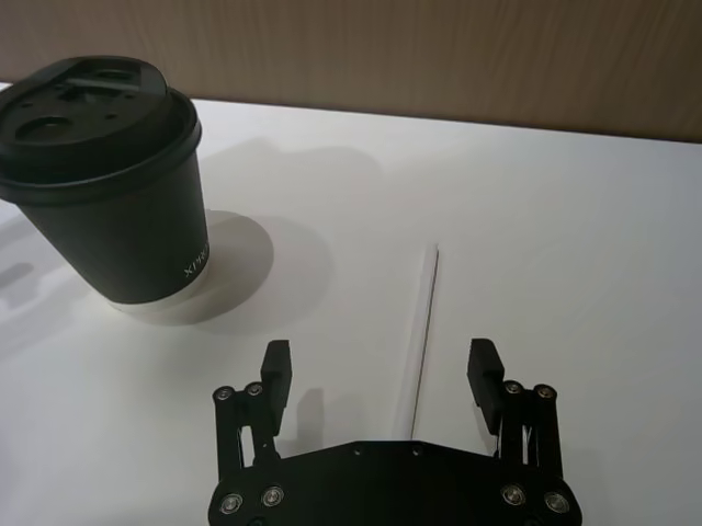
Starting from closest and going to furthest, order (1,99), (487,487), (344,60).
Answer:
1. (487,487)
2. (1,99)
3. (344,60)

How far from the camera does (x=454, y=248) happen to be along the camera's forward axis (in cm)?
27.7

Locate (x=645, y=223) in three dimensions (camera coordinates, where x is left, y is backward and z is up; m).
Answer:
(-0.206, -0.300, 0.027)

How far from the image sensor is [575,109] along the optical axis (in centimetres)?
36.6

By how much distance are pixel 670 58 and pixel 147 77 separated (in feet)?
1.21

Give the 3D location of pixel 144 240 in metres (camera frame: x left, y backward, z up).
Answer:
(0.093, -0.193, 0.010)

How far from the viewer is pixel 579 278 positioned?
26.1cm

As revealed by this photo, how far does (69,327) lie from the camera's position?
9.00 inches

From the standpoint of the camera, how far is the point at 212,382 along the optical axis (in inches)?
8.15

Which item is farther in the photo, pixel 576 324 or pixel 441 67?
pixel 441 67

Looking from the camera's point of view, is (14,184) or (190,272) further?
(190,272)

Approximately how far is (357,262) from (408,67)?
0.20m

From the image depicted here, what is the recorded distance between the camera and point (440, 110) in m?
0.39

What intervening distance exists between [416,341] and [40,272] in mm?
224

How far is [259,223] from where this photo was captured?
0.29 m

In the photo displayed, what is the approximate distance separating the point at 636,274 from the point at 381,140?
21.4 cm

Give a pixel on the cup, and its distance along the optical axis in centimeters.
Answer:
(111,186), 16.4 centimeters

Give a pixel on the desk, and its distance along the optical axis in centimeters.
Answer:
[581, 209], 30.9 centimeters

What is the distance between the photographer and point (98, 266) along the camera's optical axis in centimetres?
19.8
